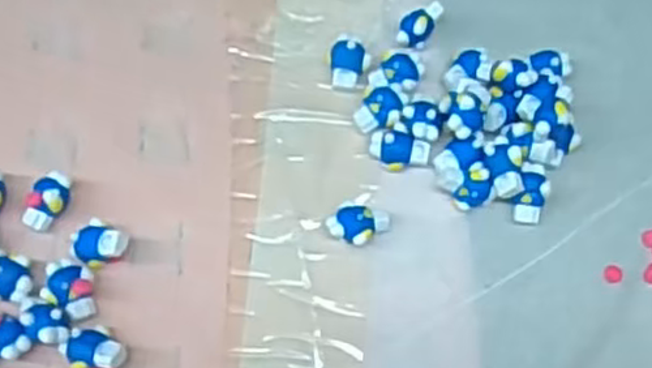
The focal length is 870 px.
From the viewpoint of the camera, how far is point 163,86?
13.63 inches

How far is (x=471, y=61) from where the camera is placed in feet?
1.10

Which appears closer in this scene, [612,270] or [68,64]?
[612,270]

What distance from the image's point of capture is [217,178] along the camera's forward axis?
329 millimetres

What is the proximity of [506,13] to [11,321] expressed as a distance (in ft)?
0.72

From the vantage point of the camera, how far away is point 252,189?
12.88 inches

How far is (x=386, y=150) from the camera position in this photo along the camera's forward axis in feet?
1.07

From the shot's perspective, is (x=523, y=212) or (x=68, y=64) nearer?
(x=523, y=212)

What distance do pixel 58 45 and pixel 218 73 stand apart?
0.216 feet

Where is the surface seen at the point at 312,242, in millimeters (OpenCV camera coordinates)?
(-5, 21, 317)

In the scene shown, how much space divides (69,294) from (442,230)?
0.436ft

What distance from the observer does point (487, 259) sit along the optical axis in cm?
31.3

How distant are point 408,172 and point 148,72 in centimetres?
11.0

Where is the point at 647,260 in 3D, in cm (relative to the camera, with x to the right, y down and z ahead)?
(11.9, 2.8, 31.1)

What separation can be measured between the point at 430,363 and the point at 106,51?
6.96 inches

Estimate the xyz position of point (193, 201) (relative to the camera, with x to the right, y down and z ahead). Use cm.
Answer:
(-4.9, 0.7, 32.7)

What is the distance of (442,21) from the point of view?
13.79 inches

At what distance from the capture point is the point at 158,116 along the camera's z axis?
34.1 centimetres

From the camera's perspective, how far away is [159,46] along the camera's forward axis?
13.93 inches

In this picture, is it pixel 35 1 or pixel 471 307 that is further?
pixel 35 1

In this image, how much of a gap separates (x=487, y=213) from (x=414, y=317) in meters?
0.05
